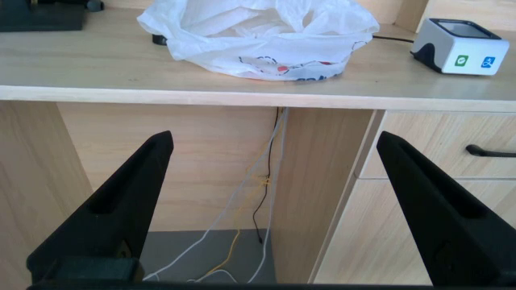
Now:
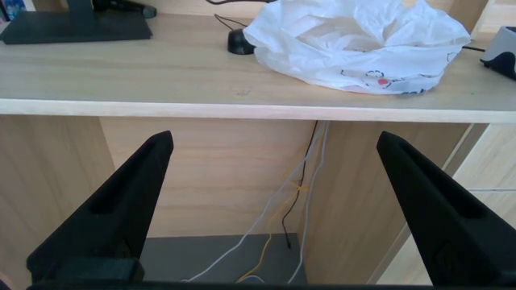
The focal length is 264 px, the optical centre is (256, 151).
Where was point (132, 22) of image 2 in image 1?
[70, 14]
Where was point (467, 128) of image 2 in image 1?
[371, 115]
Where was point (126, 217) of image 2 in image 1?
on the gripper
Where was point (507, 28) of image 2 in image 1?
[430, 20]
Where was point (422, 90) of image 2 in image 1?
[322, 77]
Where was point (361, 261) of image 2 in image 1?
[307, 254]
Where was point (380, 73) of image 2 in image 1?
[271, 59]
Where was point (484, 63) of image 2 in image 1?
[413, 54]
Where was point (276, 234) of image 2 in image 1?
[246, 229]
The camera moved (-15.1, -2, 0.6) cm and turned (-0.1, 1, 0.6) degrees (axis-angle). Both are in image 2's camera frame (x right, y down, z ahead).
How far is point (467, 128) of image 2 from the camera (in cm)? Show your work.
Match in image 1: (371, 115)
Lens distortion: small
Without the rotation = (371, 115) rotated by (0.1, -1, -0.6) degrees = (365, 114)
Parallax in x = 365 - 467 = -102 px
Pixels from centre = 365 - 256 = 109 px
Depth = (focal length * move right - pixels from centre * move ahead) / parallax = (264 * (-15.1) - 109 * 0.6) / (-102) = (-3986.4 - 65.4) / (-102) = -4051.8 / (-102) = 39.7 cm
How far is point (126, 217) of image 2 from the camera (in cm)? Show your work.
Match in image 1: it moves with the camera, so can't triangulate
Depth by eye: about 8.1 cm
